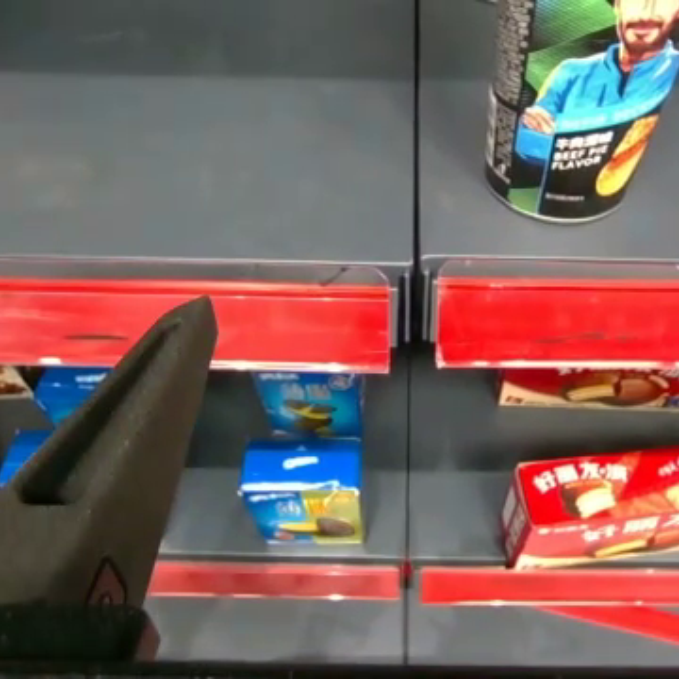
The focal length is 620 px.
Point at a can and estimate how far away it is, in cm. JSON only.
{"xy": [589, 59], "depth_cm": 22.4}
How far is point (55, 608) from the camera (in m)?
0.062
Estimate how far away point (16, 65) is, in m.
0.342
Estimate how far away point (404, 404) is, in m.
0.665
